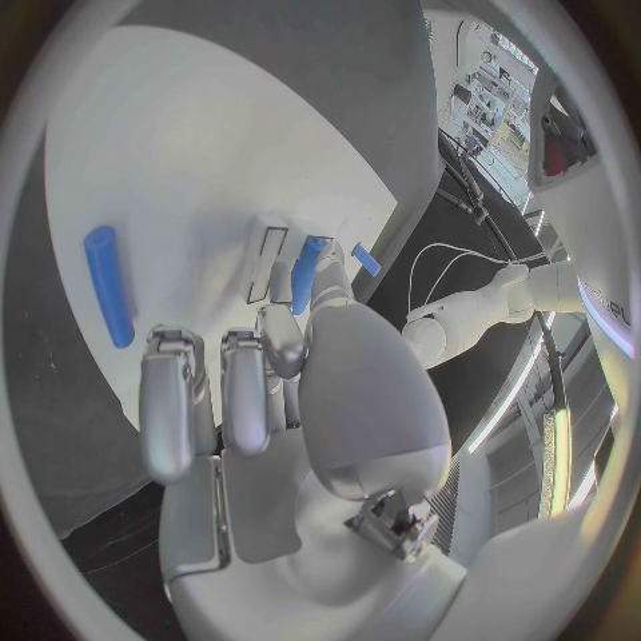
I'd like the distance from the camera to pixel (235, 128).
[A] 3.9 inches
[B] 2.5 inches
[C] 1.6 inches
[D] 1.0 inches
B
Under 2 inches from the camera, pixel (196, 168)?
[A] Yes
[B] No
B
What's the distance from my viewpoint to pixel (230, 221)?
[A] 2.5 inches
[B] 3.7 inches
B
How far away from the viewer does pixel (196, 192) sit?
[A] 1.6 inches
[B] 2.7 inches
B
From this vantage point, how far off is pixel (442, 291)?
[A] 24.9 inches
[B] 53.0 inches
A
